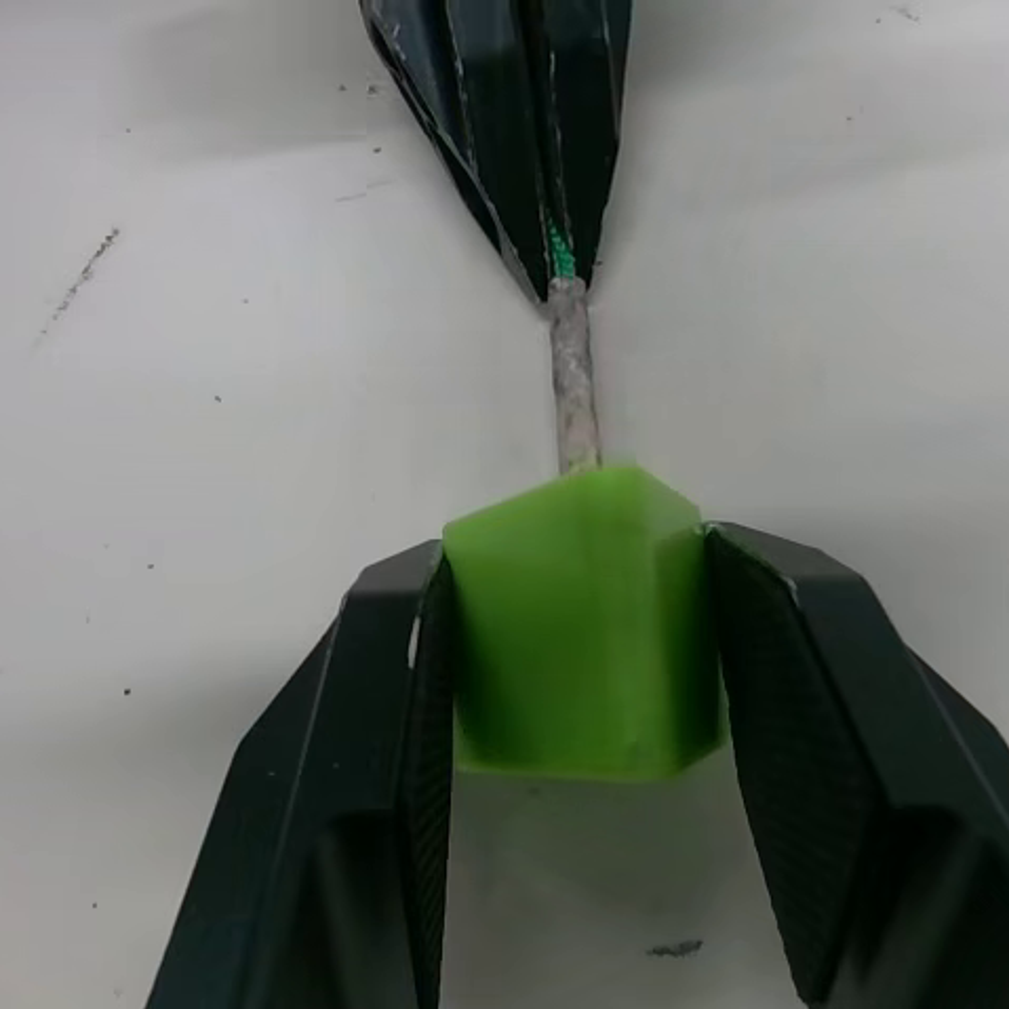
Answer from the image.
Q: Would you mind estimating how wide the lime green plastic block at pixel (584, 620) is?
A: 2.7 centimetres
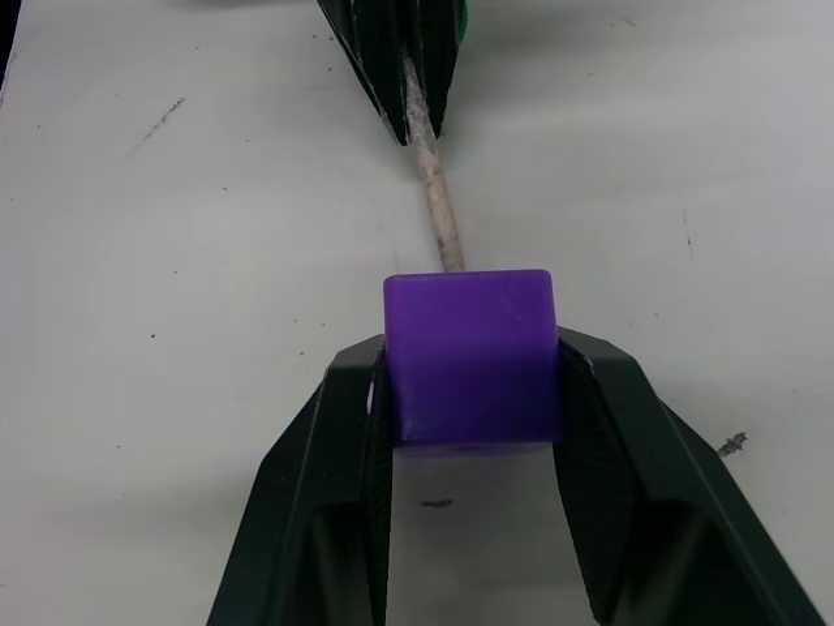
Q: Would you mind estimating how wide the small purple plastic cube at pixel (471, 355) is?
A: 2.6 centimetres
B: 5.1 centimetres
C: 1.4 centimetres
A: A: 2.6 centimetres
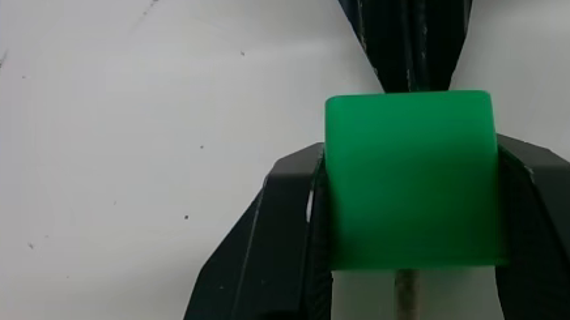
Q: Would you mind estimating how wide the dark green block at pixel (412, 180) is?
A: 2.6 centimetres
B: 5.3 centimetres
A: A: 2.6 centimetres
